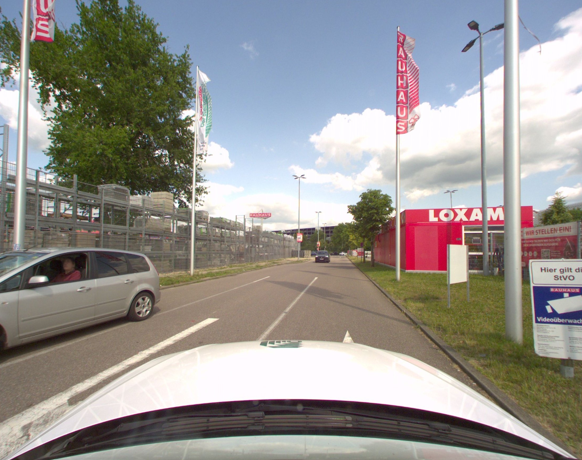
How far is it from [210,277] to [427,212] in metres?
13.0

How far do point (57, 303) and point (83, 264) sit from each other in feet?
3.62

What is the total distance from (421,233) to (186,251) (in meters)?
14.7

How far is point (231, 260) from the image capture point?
24345 mm

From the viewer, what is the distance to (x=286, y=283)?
1199 centimetres

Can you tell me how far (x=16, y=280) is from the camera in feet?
11.1

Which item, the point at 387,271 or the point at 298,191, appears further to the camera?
the point at 298,191

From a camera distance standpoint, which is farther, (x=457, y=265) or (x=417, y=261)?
(x=417, y=261)

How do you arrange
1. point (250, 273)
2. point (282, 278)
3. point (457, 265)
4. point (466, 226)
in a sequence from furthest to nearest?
1. point (250, 273)
2. point (466, 226)
3. point (282, 278)
4. point (457, 265)

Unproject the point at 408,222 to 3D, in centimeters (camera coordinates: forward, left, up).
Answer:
(1511, -670, 38)

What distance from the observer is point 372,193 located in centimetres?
2177

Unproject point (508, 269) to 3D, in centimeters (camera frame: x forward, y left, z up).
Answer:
(1273, -1034, -189)

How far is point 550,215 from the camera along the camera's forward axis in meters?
26.2

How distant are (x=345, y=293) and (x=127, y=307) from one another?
6816 mm

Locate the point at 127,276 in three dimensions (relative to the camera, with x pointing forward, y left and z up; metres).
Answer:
(5.10, 3.39, -0.96)

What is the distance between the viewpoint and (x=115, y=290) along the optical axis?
4739 mm

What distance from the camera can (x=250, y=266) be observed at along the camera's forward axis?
23143mm

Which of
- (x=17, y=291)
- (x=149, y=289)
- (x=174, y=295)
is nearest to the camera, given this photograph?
(x=17, y=291)

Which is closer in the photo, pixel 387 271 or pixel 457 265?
pixel 457 265

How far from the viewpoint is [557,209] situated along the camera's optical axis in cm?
2589

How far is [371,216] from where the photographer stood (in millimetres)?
21041

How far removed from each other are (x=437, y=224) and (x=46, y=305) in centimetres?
1632

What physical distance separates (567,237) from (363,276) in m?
8.24
